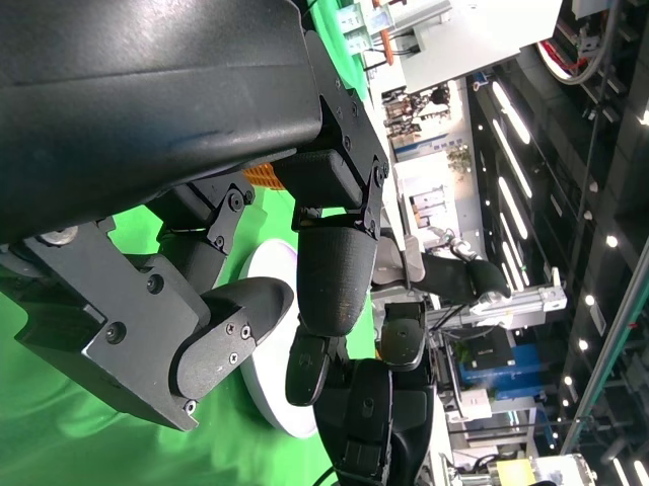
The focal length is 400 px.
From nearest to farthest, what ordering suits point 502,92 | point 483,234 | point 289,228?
1. point 289,228
2. point 502,92
3. point 483,234

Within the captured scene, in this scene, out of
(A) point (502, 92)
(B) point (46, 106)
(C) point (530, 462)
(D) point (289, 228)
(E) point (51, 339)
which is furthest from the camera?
(A) point (502, 92)

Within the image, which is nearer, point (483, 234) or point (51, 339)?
point (51, 339)

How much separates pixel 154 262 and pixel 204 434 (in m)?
0.242

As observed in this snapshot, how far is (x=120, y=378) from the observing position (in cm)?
7.4

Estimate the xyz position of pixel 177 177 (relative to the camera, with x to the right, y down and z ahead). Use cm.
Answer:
(-2.6, -1.1, 6.7)

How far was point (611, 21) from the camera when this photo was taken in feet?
11.842

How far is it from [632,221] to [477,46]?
13.226 ft

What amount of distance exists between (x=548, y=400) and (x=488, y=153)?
352.9cm

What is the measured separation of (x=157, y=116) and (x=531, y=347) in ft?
20.948

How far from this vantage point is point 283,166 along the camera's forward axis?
113 mm

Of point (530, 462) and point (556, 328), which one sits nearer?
point (530, 462)

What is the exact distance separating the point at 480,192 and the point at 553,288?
11.028 ft

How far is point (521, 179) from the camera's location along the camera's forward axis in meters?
5.393

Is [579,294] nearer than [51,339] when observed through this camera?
No

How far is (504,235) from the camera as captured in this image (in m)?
5.763

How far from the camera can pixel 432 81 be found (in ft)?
4.162

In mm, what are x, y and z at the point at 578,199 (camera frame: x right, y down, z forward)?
(3108, -553, 4942)

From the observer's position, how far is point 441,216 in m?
5.544

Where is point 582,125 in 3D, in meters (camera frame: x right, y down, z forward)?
(2.910, -1.377, 4.544)

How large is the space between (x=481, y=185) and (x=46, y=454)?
5.862 meters

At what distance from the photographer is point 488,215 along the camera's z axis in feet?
18.658

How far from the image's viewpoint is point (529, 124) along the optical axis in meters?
5.116
